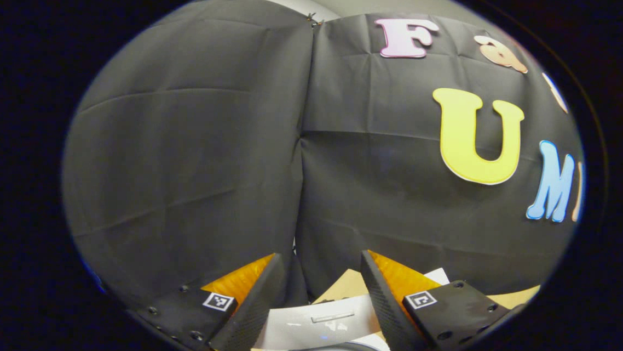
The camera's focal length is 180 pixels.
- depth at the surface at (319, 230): 0.709 meters
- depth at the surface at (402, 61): 0.429 meters
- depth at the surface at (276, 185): 0.640 meters
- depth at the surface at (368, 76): 0.516 meters
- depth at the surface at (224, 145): 0.500 meters
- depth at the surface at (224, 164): 0.510 meters
